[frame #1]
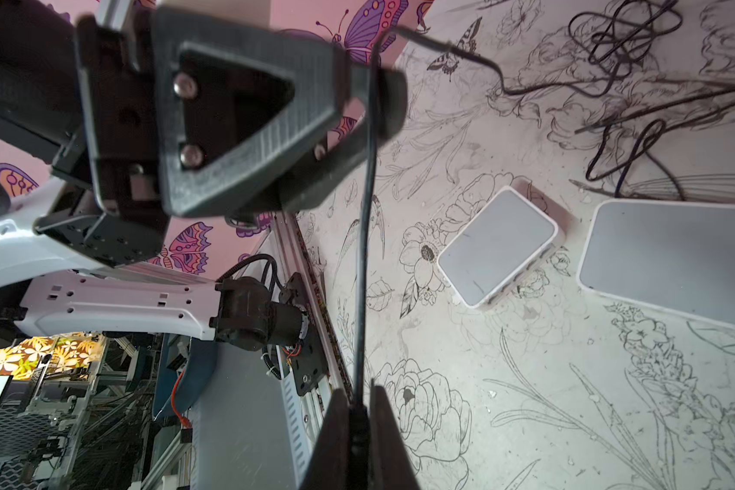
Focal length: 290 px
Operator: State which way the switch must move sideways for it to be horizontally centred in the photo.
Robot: left
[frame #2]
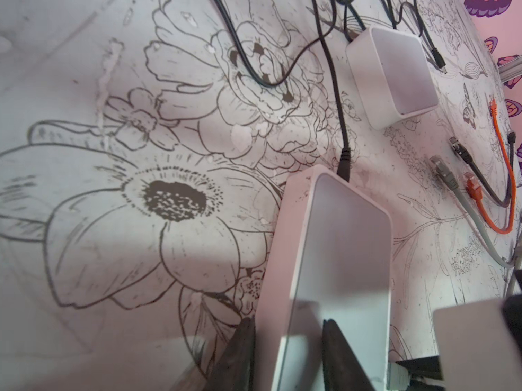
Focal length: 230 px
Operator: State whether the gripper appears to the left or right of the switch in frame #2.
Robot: left
